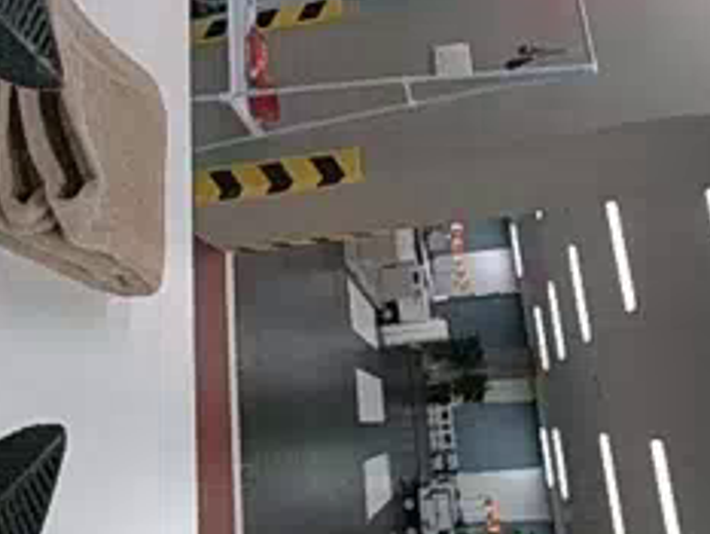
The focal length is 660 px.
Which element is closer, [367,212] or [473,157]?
[473,157]

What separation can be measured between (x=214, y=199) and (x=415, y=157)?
2.472 ft

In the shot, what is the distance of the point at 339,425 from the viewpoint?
5.595 metres

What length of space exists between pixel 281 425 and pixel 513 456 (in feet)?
35.434

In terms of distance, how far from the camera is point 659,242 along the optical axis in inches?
206.84

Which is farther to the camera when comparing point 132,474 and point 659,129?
point 659,129

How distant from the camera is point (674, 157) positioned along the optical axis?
2.423 meters

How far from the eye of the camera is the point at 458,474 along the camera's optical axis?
1374.4 centimetres

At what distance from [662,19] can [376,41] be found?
96.2 centimetres

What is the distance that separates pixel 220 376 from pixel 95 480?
8.700ft

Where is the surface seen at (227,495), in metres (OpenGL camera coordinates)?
(-0.575, -1.021, -2.949)

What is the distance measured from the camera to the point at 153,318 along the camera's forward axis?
1.912 feet

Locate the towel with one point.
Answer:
(114,166)

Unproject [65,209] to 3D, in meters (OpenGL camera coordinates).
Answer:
(-0.154, 0.031, -0.344)

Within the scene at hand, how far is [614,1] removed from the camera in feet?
7.416

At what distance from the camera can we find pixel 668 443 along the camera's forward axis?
5661 millimetres

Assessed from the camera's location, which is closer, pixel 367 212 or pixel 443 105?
pixel 443 105

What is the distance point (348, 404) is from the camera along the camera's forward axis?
614.7cm
